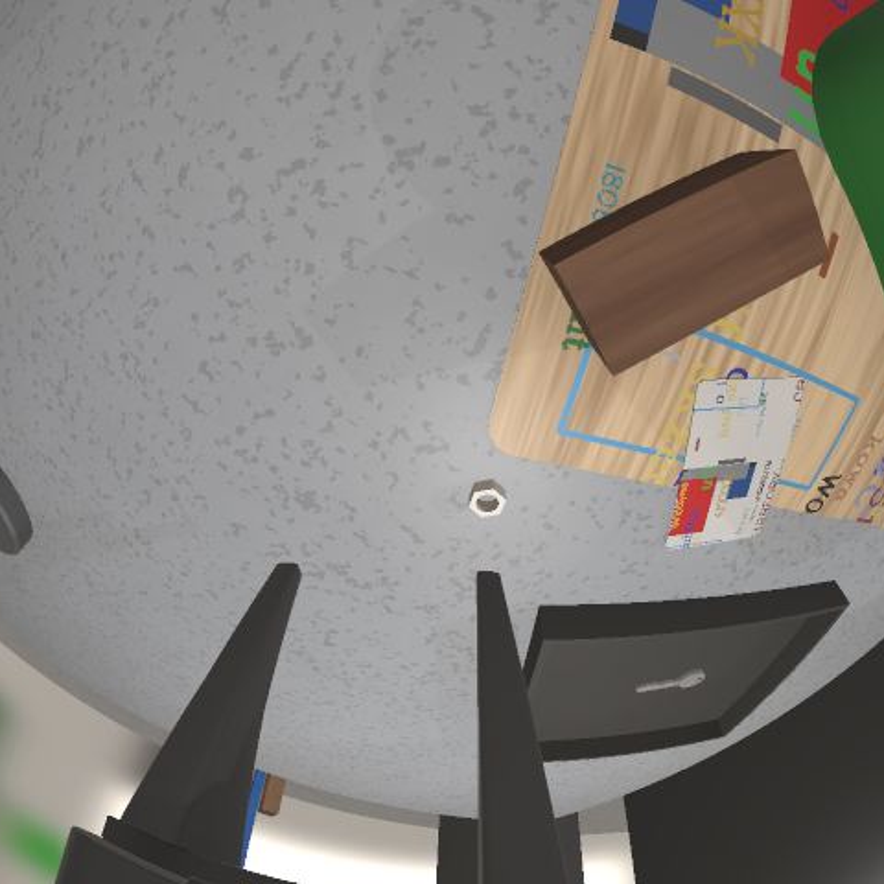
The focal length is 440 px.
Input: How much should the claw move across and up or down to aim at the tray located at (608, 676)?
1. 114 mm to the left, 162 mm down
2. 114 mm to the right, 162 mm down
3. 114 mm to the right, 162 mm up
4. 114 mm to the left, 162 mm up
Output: 2
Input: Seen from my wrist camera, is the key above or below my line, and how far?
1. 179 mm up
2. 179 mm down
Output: 2
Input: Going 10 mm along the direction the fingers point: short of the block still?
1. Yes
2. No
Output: 1
